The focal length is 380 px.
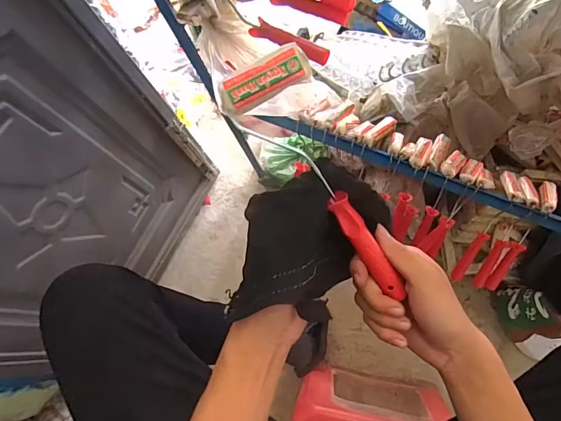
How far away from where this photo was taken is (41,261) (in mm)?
788

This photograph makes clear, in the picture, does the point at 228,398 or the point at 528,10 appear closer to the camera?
the point at 228,398

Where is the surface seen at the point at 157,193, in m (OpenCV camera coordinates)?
(-0.293, -0.044, 1.009)

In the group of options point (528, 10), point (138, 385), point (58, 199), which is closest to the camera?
point (138, 385)

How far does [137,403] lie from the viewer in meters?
0.521

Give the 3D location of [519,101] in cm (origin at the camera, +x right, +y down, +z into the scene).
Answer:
(48.1, -21.9, 69.7)

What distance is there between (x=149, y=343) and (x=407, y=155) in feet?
1.554

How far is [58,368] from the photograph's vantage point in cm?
52.7

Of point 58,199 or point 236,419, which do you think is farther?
point 58,199

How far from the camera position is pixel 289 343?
0.329m

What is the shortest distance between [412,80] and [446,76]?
74 mm

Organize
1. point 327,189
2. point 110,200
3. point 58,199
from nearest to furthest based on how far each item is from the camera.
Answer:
point 327,189 → point 58,199 → point 110,200

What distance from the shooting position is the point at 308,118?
679mm

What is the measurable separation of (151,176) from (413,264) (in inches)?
30.60

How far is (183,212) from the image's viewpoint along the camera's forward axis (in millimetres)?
1136

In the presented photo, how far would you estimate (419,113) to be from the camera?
0.759 m

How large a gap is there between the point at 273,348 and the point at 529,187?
1.701 feet

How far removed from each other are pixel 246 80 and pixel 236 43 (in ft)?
1.560

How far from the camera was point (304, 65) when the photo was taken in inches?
10.34

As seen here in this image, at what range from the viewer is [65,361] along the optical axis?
52.4 centimetres

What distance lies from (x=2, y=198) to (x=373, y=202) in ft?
2.034

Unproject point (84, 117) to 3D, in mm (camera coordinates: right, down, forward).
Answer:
(-334, -165, 730)

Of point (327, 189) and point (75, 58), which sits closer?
point (327, 189)
